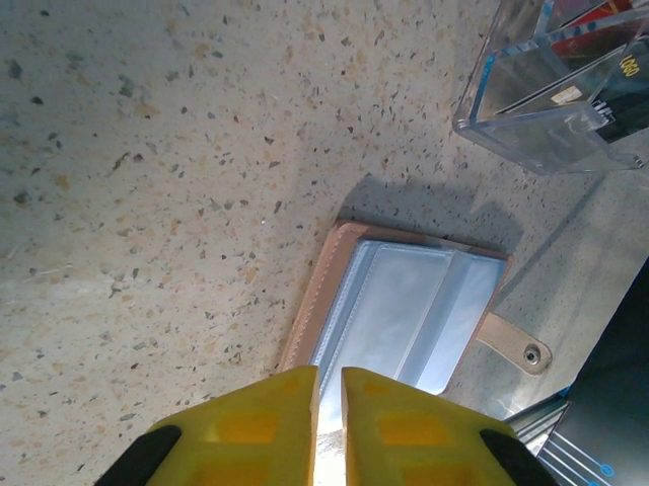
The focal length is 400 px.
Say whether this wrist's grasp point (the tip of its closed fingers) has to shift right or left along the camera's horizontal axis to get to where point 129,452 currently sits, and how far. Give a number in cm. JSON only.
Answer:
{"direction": "left", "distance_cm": 3.0}

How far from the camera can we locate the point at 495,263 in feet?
0.731

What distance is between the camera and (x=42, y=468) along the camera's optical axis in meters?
0.113

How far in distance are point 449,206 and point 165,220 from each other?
0.433 ft

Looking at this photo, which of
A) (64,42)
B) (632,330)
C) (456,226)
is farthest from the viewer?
(632,330)

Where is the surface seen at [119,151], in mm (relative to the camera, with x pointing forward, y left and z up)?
(92, 48, 21)

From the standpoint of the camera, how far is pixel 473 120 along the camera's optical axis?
0.522 ft

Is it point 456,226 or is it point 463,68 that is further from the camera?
point 456,226

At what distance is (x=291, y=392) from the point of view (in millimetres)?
75

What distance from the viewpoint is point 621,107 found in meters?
0.169

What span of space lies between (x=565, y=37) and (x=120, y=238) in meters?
0.163

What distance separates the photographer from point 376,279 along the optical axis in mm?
159

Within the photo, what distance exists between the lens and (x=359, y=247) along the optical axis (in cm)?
14.6

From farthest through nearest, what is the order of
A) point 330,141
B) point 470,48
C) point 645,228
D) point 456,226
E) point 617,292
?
1. point 617,292
2. point 645,228
3. point 456,226
4. point 470,48
5. point 330,141

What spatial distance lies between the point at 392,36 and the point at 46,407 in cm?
15.0

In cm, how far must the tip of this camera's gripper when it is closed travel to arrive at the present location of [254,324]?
5.6

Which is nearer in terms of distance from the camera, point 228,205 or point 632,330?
point 228,205

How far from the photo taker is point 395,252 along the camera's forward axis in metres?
0.159

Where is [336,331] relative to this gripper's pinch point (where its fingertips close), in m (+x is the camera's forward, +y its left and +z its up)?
(0.065, -0.003, -0.001)

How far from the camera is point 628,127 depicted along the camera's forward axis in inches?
7.36

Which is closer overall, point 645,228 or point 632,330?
point 645,228

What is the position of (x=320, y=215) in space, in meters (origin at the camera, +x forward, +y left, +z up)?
(0.140, 0.001, 0.010)

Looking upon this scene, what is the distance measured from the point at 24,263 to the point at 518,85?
0.185 meters

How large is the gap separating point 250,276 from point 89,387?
0.056 m

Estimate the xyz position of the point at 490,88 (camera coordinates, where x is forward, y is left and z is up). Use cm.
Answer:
(16.5, -7.0, 6.5)

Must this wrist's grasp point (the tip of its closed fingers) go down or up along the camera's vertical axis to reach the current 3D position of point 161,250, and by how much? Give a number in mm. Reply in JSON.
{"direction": "up", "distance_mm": 32}

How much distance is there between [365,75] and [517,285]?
0.729ft
